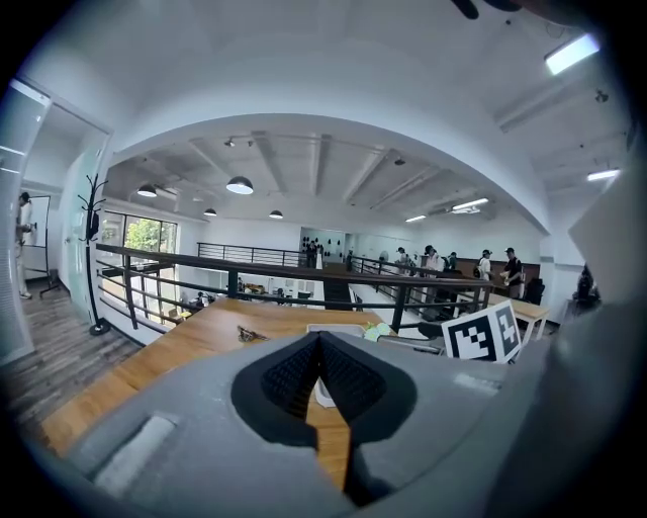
Give the 3D distance separating pixel x=432, y=131 and pixel x=356, y=275.
Answer: around 63 inches
Not the pixel distance, the real one: how far is pixel x=362, y=278 from pixel x=326, y=278?
Answer: around 11 inches
is pixel x=259, y=322 further away than 20 inches from cam
Answer: yes
Give me the range from the camera to pixel x=326, y=278.
Answer: around 43 inches
Compare the depth of pixel x=249, y=321 and pixel x=356, y=275. Which is farther?
Answer: pixel x=356, y=275
Depth estimate for pixel x=362, y=278, please.
Answer: around 43 inches
Is the camera more than 17 inches away from pixel x=432, y=131?
Answer: yes
